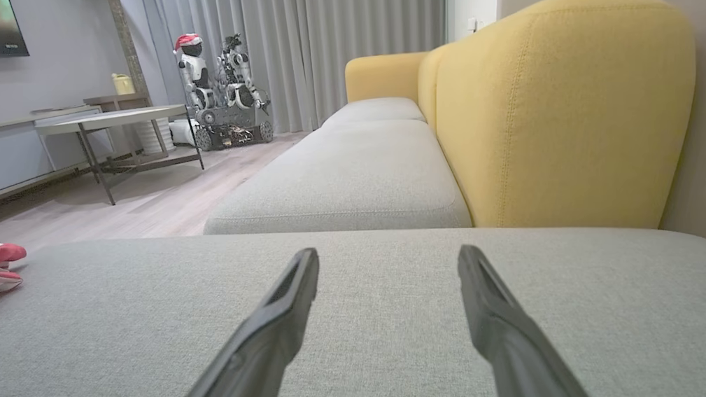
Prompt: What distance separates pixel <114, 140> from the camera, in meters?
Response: roughly 3.074 meters

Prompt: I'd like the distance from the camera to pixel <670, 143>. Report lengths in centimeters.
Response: roughly 49.9 centimeters

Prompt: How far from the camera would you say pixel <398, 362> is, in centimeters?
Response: roughly 24.7 centimeters

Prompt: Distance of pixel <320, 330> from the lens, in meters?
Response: roughly 0.289 meters

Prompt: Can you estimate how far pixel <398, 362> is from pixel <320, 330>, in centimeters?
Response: roughly 7.6 centimeters

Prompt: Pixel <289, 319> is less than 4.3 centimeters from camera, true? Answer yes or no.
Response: no

